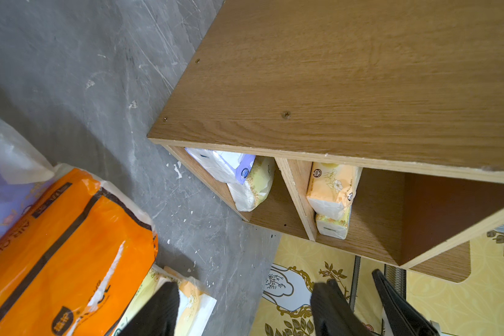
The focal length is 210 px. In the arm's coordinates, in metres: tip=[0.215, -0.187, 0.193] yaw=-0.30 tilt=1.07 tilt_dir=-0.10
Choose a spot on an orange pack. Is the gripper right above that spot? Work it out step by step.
Orange pack: pixel (52, 260)
Spot straight below the gripper: (107, 231)
Offset right in the image ≈ -0.032 m
Offset up in the image ≈ -0.002 m
Image right, in the arm's axes = (cos(yaw), sin(yaw)) = (cos(-0.30), sin(-0.30)) = (0.955, -0.296)
Image up, in the arm's axes = (-sin(yaw), cos(yaw)) = (0.296, 0.955)
Move = offset right · image right + offset up · image up = -0.032 · (0.955, -0.296) + (-0.002) · (0.296, 0.955) = (-0.031, 0.008) m
New position = tip + move = (0.215, -0.187) + (-0.031, 0.008) = (0.184, -0.179) m
Distance to move = √((-0.031)² + 0.008²) = 0.032 m
Lined up (within 0.02 m)? 0.032 ≥ 0.02, so no
